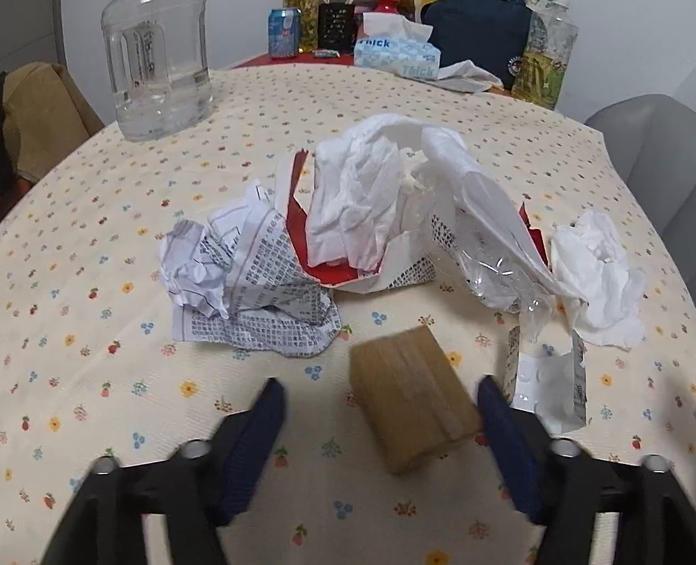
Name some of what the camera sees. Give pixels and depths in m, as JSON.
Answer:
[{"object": "stiff cardboard scrap", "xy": [411, 394], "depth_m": 0.105}]

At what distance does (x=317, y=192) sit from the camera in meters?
0.134

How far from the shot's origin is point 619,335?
0.483 feet

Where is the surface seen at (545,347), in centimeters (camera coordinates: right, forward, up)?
(10.0, 14.9, -3.2)

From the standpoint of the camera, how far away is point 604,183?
0.294 metres

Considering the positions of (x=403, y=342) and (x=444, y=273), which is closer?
(x=403, y=342)

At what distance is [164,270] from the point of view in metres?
0.121

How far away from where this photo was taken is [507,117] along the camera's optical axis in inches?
15.43

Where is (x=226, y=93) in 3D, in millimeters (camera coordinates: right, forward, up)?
(-176, 405, 266)

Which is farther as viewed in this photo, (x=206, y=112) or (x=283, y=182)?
(x=206, y=112)

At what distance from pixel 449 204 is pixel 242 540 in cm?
14.3

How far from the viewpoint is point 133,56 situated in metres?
0.236

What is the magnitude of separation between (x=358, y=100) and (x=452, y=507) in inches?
16.24

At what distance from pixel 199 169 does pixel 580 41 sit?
1.035m

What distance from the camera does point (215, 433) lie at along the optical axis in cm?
8.1

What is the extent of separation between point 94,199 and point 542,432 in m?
0.335

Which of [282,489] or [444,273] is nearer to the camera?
[282,489]

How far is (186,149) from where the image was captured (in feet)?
0.910
